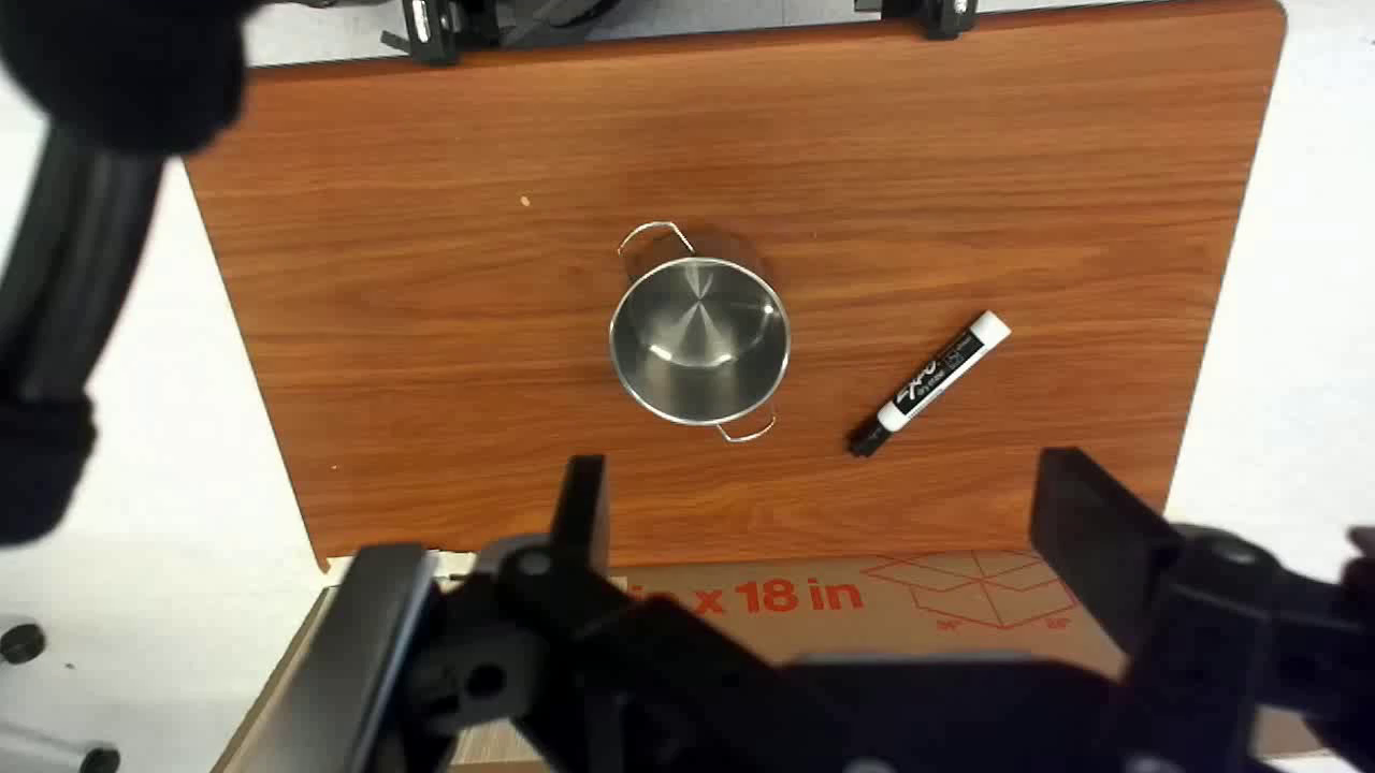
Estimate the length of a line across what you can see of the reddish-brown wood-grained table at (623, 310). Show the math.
Physical span ≈ 58.9 cm
Edges: (245, 338), (1224, 266)
Span in pixels = √((1224 - 245)² + (338 - 266)²) = 982 px
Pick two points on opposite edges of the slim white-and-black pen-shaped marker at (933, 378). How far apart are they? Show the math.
Physical span ≈ 12.5 cm
Edges: (849, 452), (1001, 319)
Span in pixels = √((1001 - 849)² + (452 - 319)²) = 202 px
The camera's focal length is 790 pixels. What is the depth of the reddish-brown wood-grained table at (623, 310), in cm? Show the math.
Depth = focal length × physical span / span in pixels = 790 × 58.9 / 982 = 47.4 cm
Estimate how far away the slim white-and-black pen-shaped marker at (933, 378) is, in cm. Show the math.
Depth = focal length × physical span / span in pixels = 790 × 12.5 / 202 = 48.9 cm
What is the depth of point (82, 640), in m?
0.91
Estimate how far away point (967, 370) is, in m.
0.49
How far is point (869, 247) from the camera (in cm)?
45.9
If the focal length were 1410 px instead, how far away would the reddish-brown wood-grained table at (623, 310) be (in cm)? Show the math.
Depth = focal length × physical span / span in pixels = 1410 × 58.9 / 982 = 84.6 cm
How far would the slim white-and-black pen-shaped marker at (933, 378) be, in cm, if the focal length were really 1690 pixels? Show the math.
Depth = focal length × physical span / span in pixels = 1690 × 12.5 / 202 = 104.6 cm
